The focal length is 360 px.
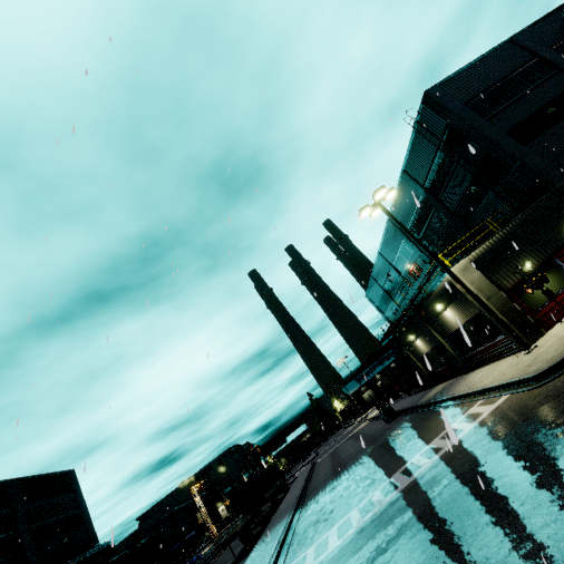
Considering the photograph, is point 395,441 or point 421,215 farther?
point 421,215

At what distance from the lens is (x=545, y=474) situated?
6.82 metres

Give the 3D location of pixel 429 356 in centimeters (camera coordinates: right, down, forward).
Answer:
(1201, 588, 2930)

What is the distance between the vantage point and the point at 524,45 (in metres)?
23.4

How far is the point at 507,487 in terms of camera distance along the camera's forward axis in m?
7.42

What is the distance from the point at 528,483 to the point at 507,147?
19.9 m

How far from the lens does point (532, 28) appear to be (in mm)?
24161

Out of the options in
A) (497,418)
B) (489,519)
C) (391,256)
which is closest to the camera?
(489,519)

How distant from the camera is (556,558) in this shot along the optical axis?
487 cm

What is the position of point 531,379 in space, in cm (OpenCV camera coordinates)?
(840, 323, 1218)

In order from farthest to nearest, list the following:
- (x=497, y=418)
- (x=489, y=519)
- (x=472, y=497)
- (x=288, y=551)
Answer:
(x=288, y=551) → (x=497, y=418) → (x=472, y=497) → (x=489, y=519)

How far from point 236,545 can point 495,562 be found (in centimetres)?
3712

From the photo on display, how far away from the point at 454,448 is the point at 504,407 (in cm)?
221

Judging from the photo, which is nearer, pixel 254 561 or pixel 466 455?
pixel 466 455

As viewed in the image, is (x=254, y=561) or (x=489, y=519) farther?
(x=254, y=561)

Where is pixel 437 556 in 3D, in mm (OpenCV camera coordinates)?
(2942, 5142, 7088)

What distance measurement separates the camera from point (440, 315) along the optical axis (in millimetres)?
22887

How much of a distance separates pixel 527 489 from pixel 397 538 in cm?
382

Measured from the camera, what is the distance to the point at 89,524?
122 ft

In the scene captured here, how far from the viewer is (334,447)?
6100 cm

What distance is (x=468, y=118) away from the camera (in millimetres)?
21547

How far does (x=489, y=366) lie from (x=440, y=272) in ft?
55.0

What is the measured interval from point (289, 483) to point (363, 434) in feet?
71.9
